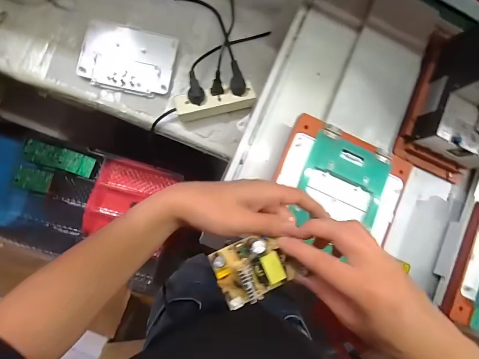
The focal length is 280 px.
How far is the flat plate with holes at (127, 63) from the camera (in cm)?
60.7
